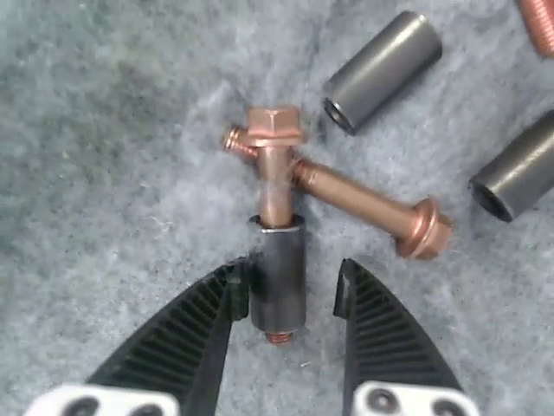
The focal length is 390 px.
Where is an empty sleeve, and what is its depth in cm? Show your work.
Position in the image: (381, 68)
Edges: (361, 49), (399, 91)
Size in pixels = sqrt((399 - 361)^2 + (91 - 49)^2) = 57 px
Real size: about 1.7 cm
Depth = focal length * real size / size in pixels = 390 * 1.7 / 57 = 11.6 cm
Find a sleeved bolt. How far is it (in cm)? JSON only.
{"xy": [279, 295], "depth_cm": 12.3}
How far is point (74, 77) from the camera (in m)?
0.123
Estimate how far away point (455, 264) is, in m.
0.133
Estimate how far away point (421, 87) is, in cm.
12.7
